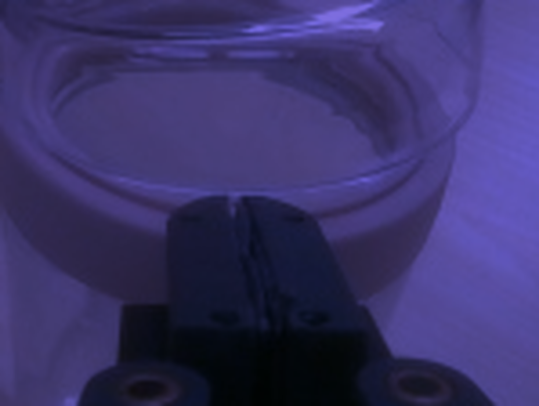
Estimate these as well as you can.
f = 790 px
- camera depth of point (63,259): 0.11 m
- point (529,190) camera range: 0.28 m
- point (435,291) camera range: 0.24 m
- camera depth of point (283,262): 0.09 m
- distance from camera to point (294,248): 0.09 m
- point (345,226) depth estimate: 0.11 m
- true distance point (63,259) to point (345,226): 0.04 m
